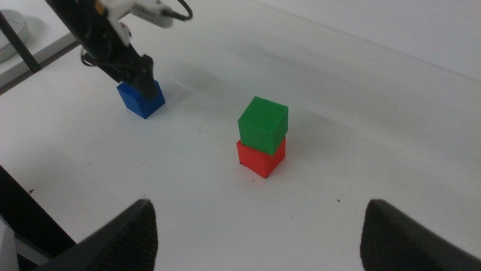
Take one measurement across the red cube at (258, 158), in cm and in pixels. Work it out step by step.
Actual span ≈ 6.6 cm
Opposite edges: (240, 160), (284, 157)
Span in pixels = √((284 - 240)² + (160 - 157)²) = 44 px
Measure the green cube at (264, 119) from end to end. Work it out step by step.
Actual span ≈ 6.7 cm
Opposite edges: (254, 148), (271, 102)
Span in pixels = √((271 - 254)² + (148 - 102)²) = 49 px
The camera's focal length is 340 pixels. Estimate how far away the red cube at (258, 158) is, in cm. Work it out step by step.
Distance from the camera = focal length · actual span / span in pixels = 340 · 6.6 / 44 = 51.0 cm
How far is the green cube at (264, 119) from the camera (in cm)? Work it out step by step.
Distance from the camera = focal length · actual span / span in pixels = 340 · 6.7 / 49 = 46.5 cm
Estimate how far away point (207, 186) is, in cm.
49.4
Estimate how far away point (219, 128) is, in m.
0.56
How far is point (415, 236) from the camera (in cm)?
8.9
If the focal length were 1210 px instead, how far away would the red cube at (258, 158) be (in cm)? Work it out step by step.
Distance from the camera = focal length · actual span / span in pixels = 1210 · 6.6 / 44 = 181.5 cm
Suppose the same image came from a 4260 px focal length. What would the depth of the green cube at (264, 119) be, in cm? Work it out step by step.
Distance from the camera = focal length · actual span / span in pixels = 4260 · 6.7 / 49 = 582.5 cm
